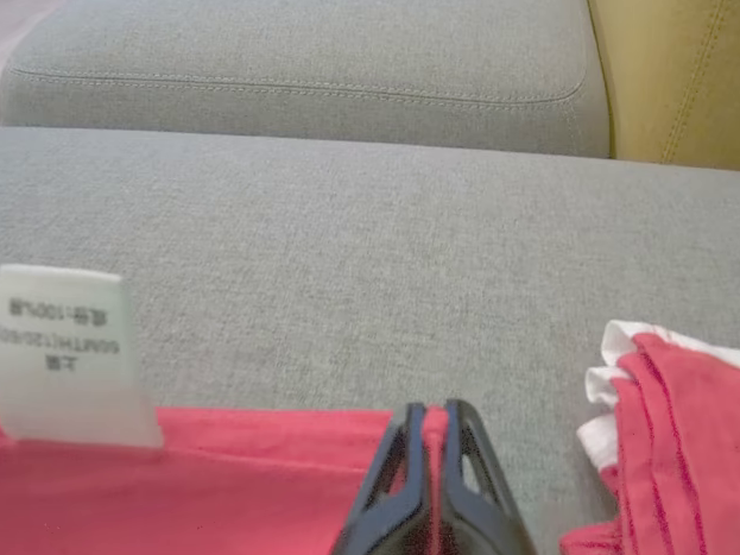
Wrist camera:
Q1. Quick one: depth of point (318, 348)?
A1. approximately 22.0cm

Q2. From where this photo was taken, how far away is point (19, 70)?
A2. approximately 57.2cm

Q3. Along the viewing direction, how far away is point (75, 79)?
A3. approximately 55.4cm

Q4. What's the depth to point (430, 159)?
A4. approximately 35.5cm

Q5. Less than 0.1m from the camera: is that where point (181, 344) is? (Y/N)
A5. N

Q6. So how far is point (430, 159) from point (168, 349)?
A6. approximately 19.6cm

